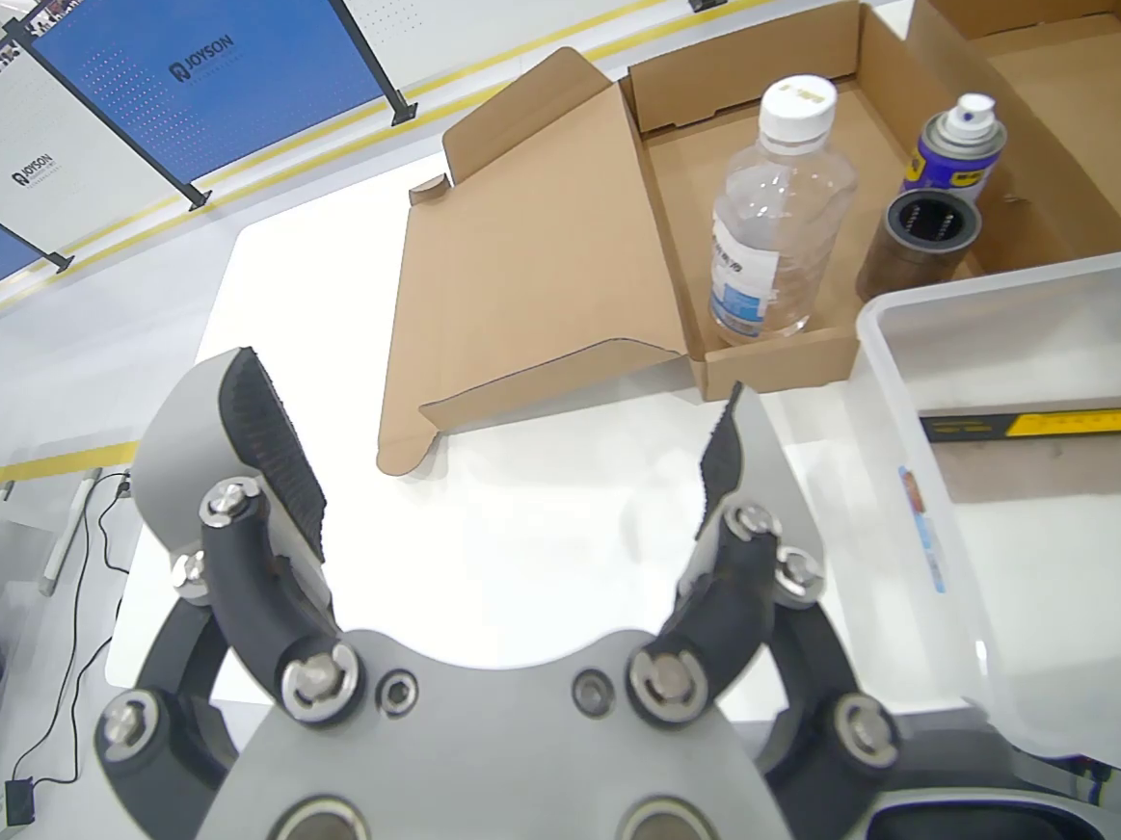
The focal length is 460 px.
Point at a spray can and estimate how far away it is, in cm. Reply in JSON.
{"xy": [957, 153], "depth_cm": 25.1}
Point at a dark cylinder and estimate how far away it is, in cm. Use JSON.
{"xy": [919, 246], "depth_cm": 25.7}
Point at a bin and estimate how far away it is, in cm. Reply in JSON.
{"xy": [919, 471], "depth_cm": 19.5}
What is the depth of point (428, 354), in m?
0.433
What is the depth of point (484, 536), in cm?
34.9
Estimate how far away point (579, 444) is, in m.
0.354
